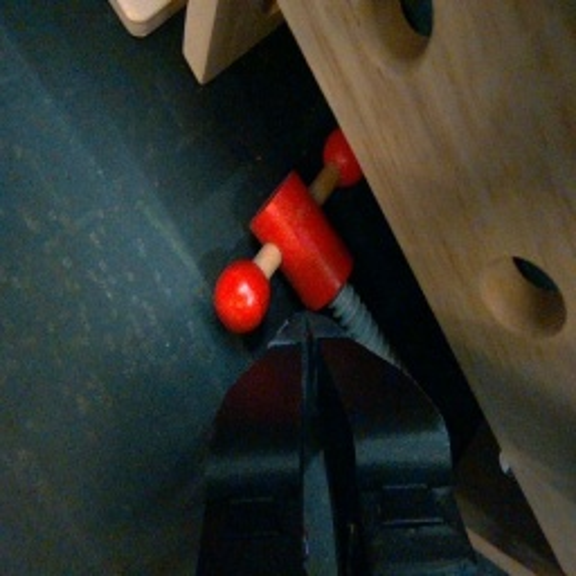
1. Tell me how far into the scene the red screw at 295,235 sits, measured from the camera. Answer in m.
0.116
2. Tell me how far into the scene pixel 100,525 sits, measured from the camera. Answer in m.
0.107
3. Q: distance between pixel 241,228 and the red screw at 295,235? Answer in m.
0.023
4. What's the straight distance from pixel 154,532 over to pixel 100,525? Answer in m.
0.016
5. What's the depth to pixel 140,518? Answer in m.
0.111
